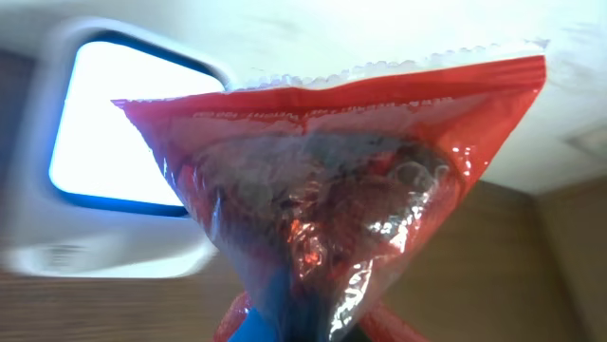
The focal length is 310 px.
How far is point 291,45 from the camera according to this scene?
231 mm

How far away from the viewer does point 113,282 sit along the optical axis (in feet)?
0.60

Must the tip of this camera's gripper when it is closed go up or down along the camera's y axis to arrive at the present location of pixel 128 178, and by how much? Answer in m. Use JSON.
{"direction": "up", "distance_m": 0.031}

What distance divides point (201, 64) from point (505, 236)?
53.8cm

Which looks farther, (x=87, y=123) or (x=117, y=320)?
(x=117, y=320)

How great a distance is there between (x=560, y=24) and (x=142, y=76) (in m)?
0.30

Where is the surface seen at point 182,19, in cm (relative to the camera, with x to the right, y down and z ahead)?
(-7.7, -9.8, 20.0)

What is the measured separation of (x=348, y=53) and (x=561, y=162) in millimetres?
461

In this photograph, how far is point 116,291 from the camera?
18.2cm

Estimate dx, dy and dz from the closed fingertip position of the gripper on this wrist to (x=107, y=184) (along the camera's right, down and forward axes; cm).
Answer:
(-9.0, -2.8, 4.8)

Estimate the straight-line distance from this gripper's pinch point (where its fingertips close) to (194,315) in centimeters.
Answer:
14.0

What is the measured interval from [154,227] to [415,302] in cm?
28.1

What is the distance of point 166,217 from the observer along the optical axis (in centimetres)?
15.4

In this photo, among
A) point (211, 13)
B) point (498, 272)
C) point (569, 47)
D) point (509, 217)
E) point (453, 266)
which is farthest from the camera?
point (509, 217)

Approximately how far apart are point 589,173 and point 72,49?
72.8 centimetres

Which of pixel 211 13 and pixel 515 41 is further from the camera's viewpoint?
pixel 515 41

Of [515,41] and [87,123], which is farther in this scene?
[515,41]

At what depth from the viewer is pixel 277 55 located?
0.24 meters

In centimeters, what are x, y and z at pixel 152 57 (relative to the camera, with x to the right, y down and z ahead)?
(-7.7, -5.9, 15.9)

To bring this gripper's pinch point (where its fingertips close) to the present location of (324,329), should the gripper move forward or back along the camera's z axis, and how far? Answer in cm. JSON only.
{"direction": "back", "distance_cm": 3.7}

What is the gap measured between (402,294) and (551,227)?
47.6 cm

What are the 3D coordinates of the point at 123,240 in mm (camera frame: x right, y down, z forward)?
(-85, 34, 147)

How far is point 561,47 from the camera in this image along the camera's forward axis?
262 millimetres

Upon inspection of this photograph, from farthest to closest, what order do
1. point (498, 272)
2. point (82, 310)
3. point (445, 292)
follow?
point (498, 272), point (445, 292), point (82, 310)

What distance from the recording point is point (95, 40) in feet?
0.47

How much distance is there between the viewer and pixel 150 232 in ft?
0.50

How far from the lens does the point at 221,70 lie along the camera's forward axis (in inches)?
7.19
